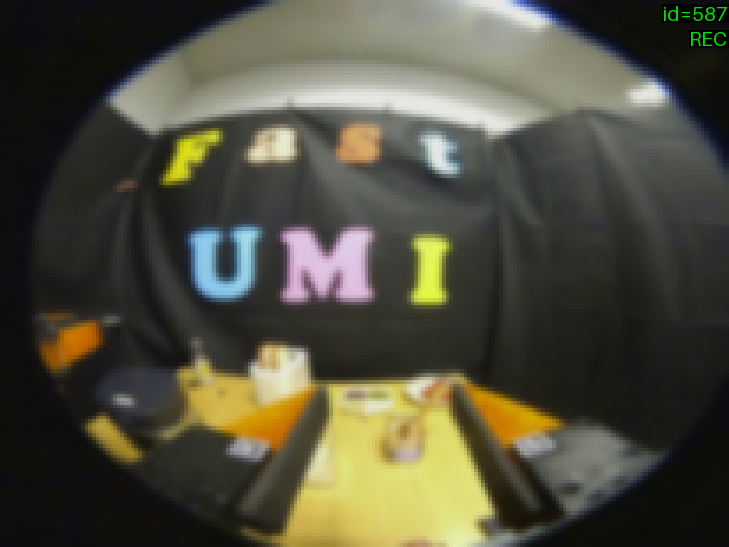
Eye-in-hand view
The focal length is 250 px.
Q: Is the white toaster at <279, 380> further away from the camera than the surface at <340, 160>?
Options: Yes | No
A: No
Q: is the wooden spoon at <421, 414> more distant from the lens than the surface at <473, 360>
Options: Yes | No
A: No
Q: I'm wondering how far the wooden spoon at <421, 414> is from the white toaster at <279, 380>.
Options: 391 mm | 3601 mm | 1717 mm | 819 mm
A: 391 mm
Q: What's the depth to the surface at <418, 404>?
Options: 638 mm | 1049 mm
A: 638 mm
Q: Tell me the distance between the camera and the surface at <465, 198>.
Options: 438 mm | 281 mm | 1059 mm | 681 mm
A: 1059 mm
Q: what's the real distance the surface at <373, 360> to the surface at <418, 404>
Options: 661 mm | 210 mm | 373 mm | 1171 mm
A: 373 mm
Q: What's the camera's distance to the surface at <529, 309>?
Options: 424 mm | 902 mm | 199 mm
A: 902 mm
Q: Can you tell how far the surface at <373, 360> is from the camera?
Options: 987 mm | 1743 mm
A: 987 mm
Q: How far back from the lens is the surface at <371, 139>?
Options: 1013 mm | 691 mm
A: 1013 mm
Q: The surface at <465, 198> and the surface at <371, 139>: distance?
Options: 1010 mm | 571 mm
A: 571 mm
